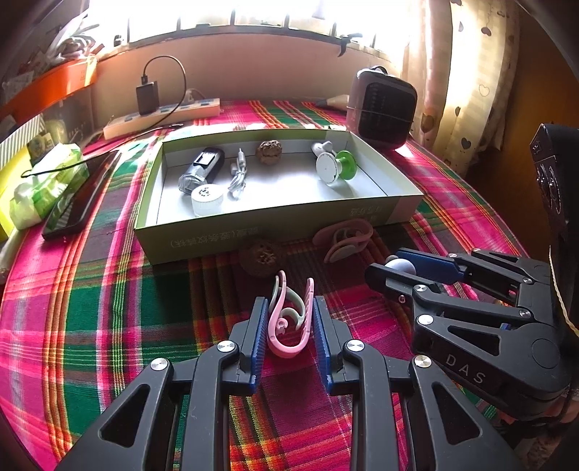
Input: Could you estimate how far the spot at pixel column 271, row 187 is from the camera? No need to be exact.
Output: 21 centimeters.
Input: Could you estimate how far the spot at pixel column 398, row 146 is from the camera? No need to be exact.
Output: 33 centimeters.
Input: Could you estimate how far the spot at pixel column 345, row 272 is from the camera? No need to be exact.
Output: 16 centimeters.
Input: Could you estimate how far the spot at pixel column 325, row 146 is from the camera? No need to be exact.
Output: 24 centimeters.
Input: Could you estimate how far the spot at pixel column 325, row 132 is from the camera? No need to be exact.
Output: 26 centimeters.
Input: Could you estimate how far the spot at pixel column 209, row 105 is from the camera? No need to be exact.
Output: 34 centimeters.
